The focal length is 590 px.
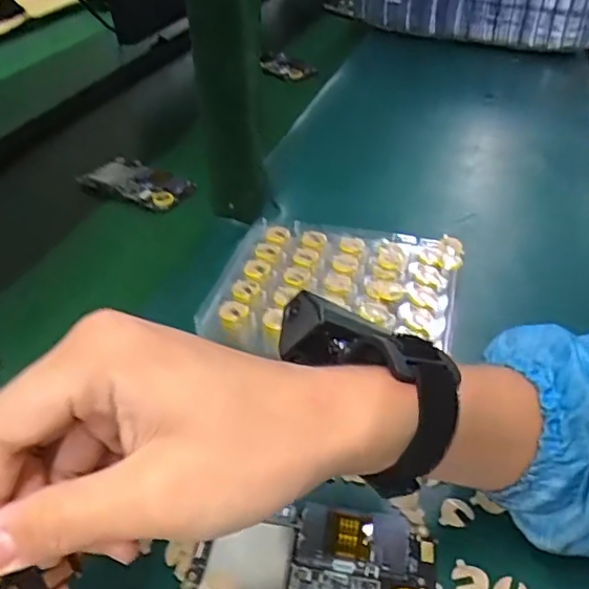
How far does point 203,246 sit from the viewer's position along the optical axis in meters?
0.557

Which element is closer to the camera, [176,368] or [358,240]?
[176,368]

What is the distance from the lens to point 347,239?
1.562ft

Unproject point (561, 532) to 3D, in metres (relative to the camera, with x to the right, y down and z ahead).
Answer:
(0.127, 0.113, 0.281)

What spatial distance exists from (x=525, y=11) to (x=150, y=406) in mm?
966

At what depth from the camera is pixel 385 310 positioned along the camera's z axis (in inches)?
16.19

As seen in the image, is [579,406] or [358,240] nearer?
[579,406]

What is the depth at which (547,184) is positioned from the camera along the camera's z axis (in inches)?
26.59

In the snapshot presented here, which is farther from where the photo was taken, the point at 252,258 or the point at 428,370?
the point at 252,258

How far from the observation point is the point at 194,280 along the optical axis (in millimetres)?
576

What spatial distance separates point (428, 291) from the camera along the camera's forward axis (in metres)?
0.426

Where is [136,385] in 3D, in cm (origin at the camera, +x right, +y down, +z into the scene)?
(-5.1, 2.9, 19.0)

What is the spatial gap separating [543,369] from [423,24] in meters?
0.820

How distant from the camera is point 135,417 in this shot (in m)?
0.193

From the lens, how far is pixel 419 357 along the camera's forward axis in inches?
9.59

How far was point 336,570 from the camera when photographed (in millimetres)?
303

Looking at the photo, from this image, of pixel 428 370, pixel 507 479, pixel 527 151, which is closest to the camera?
pixel 428 370

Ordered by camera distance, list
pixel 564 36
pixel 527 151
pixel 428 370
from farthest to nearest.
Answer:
1. pixel 564 36
2. pixel 527 151
3. pixel 428 370

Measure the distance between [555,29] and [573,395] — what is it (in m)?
0.868

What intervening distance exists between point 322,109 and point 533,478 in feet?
2.132

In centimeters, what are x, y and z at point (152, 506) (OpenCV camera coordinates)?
(-4.4, 6.5, 18.2)

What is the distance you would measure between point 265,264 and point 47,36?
37.38 inches

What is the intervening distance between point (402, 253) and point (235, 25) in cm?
22.1
